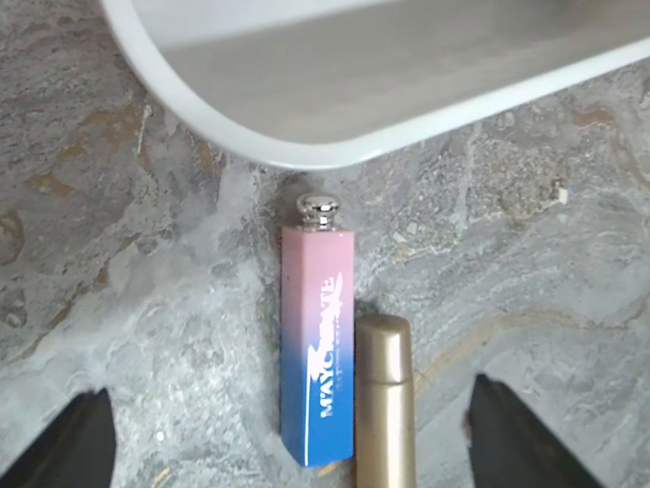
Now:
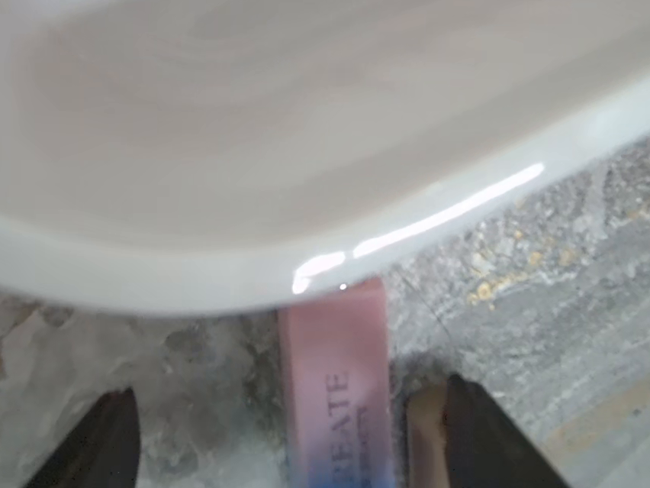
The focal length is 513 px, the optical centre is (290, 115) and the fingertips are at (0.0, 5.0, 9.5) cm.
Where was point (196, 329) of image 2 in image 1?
[230, 264]
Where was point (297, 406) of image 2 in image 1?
[302, 301]
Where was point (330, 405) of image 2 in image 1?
[322, 303]
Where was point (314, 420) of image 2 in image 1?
[312, 312]
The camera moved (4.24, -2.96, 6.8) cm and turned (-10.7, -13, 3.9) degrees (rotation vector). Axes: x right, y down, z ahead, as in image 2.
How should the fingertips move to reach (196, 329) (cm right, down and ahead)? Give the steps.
Match in image 1: (230, 264)
Lens distortion: small
With the camera's turn undone = (230, 264) rotated by (10.7, 13, -3.9) degrees = (354, 164)
Shift in y = 164 - 329 = -165 px
Pixels from centre = 164 - 115 = 49 px
Depth = (focal length * move down - pixels from centre * move ahead) / shift = (513 * (-2.96) - 49 * 6.8) / (-165) = (-1518.48 - 333.2) / (-165) = -1851.68 / (-165) = 11.2 cm
Right of the camera: about -2.1 cm
Down from the camera: about 4.4 cm
Offset = (right, down, depth) - fingertips = (-2.1, 4.4, 11.2) - (0.0, 5.0, 9.5) = (-2.1, -0.6, 1.7) cm
Between the fingers? no
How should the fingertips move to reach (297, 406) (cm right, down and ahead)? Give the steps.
Match in image 1: (302, 301)
Lens distortion: small
With the camera's turn undone = (302, 301) rotated by (10.7, 13, -3.9) degrees = (427, 197)
Shift in y = 197 - 406 = -209 px
Pixels from centre = 197 - 115 = 82 px
Depth = (focal length * move down - pixels from centre * move ahead) / shift = (513 * (-2.96) - 82 * 6.8) / (-209) = (-1518.48 - 557.6) / (-209) = -2076.08 / (-209) = 9.9 cm
Right of the camera: about 0.1 cm
Down from the camera: about 5.3 cm
Offset = (right, down, depth) - fingertips = (0.1, 5.3, 9.9) - (0.0, 5.0, 9.5) = (0.1, 0.3, 0.4) cm
Between the fingers? yes
